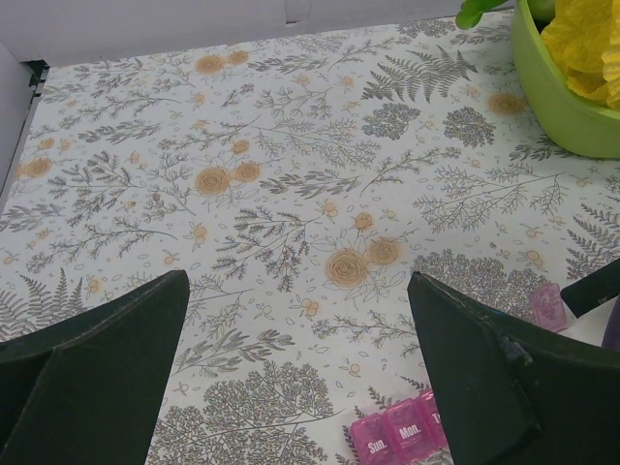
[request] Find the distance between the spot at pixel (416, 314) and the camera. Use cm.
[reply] 14.4
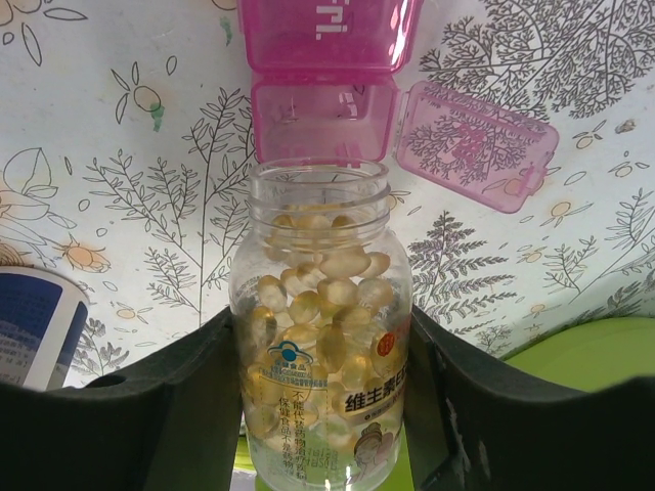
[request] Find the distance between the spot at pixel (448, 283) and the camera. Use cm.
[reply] 21.4
